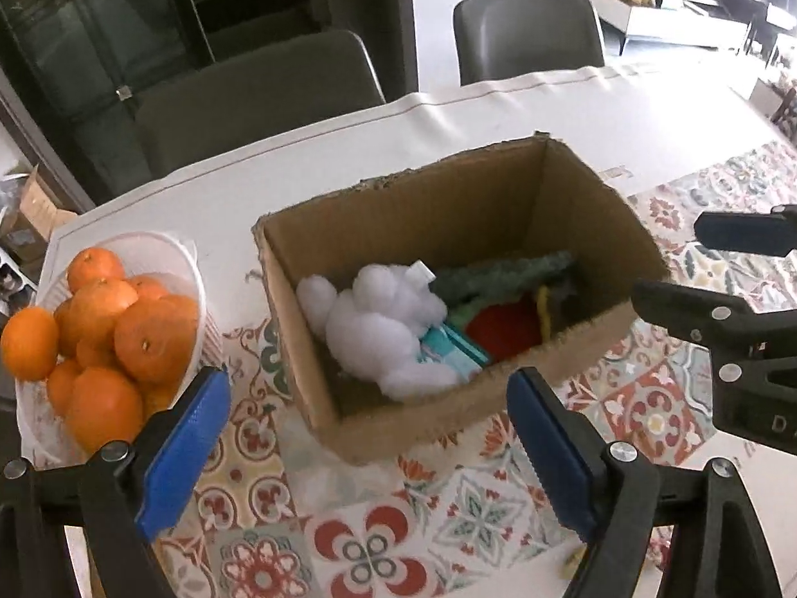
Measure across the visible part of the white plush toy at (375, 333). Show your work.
Physical size ≈ 9.0 cm
Opposite edges: (326, 344), (443, 320)
Apparent size = √((443 - 326)² + (344 - 320)²) = 119 px
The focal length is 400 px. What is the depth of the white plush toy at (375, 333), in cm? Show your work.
Distance from the camera = focal length · physical size / apparent size = 400 · 9.0 / 119 = 30.3 cm
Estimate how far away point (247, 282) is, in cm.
41.2
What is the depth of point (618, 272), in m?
0.24
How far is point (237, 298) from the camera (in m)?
0.40
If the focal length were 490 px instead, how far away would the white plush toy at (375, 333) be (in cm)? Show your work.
Distance from the camera = focal length · physical size / apparent size = 490 · 9.0 / 119 = 37.1 cm
